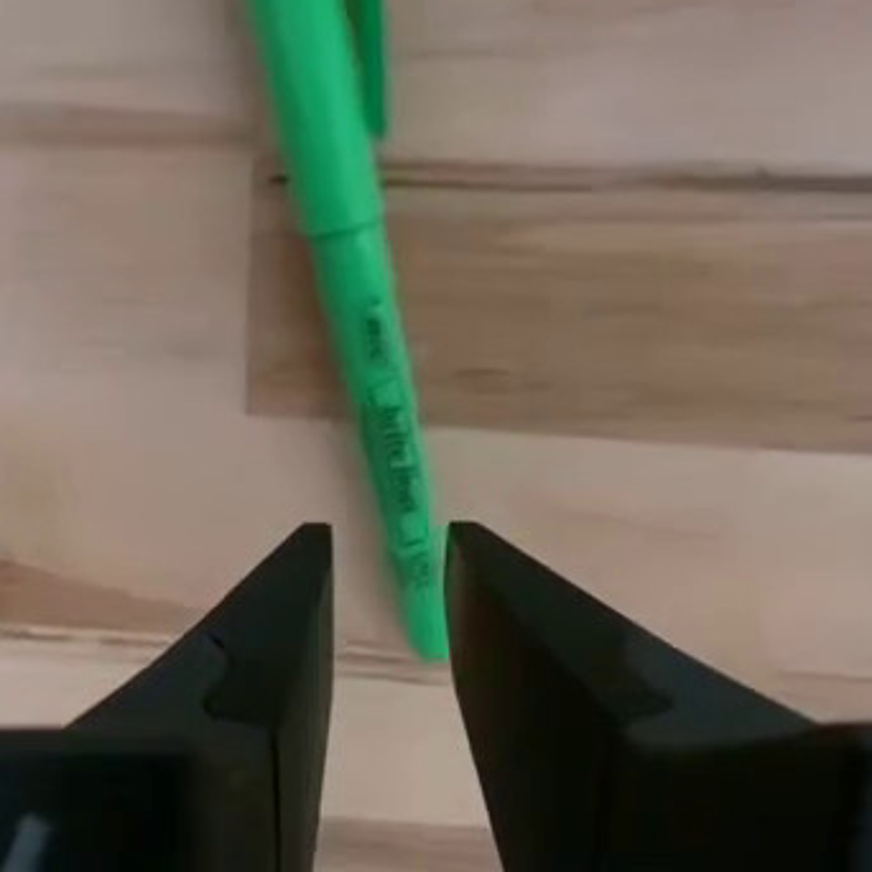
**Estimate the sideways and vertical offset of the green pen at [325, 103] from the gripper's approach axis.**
10 mm left, 56 mm up

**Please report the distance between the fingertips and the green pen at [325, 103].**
Approximately 59 mm

